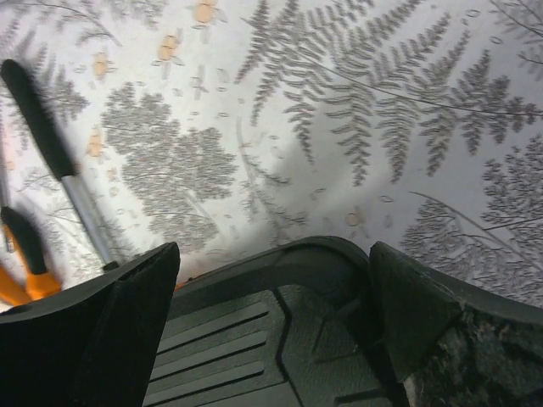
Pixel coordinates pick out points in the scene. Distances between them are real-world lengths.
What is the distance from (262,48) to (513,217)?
16.0 cm

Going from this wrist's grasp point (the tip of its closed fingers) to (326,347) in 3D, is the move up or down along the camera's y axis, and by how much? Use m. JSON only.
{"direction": "down", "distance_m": 0.043}

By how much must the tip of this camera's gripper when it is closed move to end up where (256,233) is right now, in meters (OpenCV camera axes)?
(-0.011, -0.002, 0.062)

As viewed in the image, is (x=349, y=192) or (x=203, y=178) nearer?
(x=349, y=192)

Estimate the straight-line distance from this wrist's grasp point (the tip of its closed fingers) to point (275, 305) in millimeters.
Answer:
27

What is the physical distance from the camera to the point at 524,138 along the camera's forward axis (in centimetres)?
15.1

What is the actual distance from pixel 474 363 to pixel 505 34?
15.0cm

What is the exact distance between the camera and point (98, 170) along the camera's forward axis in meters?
0.256

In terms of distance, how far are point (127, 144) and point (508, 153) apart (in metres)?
0.235

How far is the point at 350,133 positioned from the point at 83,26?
0.702 feet

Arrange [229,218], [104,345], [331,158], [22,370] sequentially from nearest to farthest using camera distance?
[22,370] → [104,345] → [331,158] → [229,218]

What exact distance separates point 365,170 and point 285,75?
7.1 cm

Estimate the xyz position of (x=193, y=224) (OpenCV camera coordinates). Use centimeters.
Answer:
(-5.6, 1.2, 22.9)

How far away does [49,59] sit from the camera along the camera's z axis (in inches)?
10.24

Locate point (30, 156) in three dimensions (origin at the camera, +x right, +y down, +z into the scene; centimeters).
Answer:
(-21.1, -4.4, 28.4)

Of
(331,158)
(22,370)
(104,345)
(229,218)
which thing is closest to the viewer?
(22,370)

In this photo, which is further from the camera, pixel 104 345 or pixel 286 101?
pixel 286 101

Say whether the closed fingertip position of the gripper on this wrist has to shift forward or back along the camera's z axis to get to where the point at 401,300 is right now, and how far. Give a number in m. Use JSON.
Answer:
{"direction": "back", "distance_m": 0.039}

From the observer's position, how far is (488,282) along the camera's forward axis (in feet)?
0.542

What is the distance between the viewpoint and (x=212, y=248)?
0.225m

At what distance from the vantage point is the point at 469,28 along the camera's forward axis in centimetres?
15.4

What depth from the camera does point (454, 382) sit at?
0.255 feet

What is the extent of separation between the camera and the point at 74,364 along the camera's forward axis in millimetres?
72

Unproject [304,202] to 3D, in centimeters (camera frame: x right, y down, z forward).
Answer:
(1.7, -0.3, 19.6)

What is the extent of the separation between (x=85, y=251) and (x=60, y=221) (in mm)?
36

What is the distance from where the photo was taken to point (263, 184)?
8.06 inches
